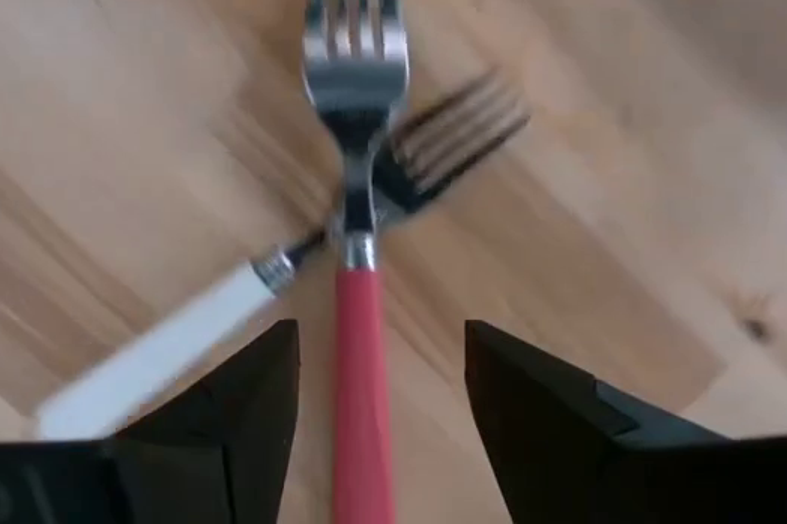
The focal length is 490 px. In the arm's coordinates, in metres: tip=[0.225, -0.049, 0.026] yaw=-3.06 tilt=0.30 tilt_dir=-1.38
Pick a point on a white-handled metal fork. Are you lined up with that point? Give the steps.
White-handled metal fork: pixel (205, 322)
Spot straight below the gripper: (380, 310)
Offset right in the image ≈ -0.051 m
Offset up in the image ≈ -0.004 m
Image right, in the arm's axes = (cos(yaw), sin(yaw)) = (cos(-3.06), sin(-3.06)) = (-0.997, -0.082)
Image up, in the arm's axes = (-sin(yaw), cos(yaw)) = (0.082, -0.997)
Move = offset right · image right + offset up · image up = -0.051 · (-0.997, -0.082) + (-0.004) · (0.082, -0.997) = (0.051, 0.008) m
Target = tip + move = (0.225, -0.049) + (0.051, 0.008) = (0.276, -0.041) m
Distance to move = √(0.051² + 0.008²) = 0.052 m
Lined up (within 0.02 m)? 0.052 ≥ 0.02, so no
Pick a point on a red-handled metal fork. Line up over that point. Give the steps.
Red-handled metal fork: pixel (359, 284)
Spot straight below the gripper: (380, 310)
Offset right in the image ≈ -0.006 m
Offset up in the image ≈ 0.009 m
Image right, in the arm's axes = (cos(yaw), sin(yaw)) = (cos(-3.06), sin(-3.06)) = (-0.997, -0.082)
Image up, in the arm's axes = (-sin(yaw), cos(yaw)) = (0.082, -0.997)
Move = offset right · image right + offset up · image up = -0.006 · (-0.997, -0.082) + 0.009 · (0.082, -0.997) = (0.007, -0.008) m
Target = tip + move = (0.225, -0.049) + (0.007, -0.008) = (0.232, -0.057) m
Distance to move = √(0.007² + (-0.008)²) = 0.011 m
Already lined up (within 0.02 m)? 0.011 < 0.02, so yes
